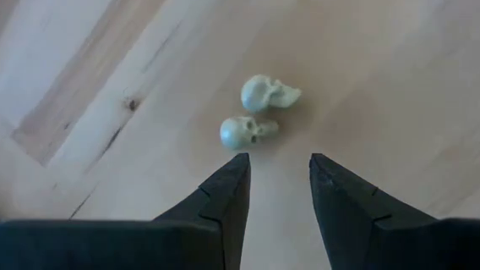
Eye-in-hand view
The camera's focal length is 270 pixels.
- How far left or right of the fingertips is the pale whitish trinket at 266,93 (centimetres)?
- left 0.6 centimetres
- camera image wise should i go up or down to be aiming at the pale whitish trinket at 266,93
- up
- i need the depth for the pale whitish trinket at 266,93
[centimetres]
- 11.9 centimetres
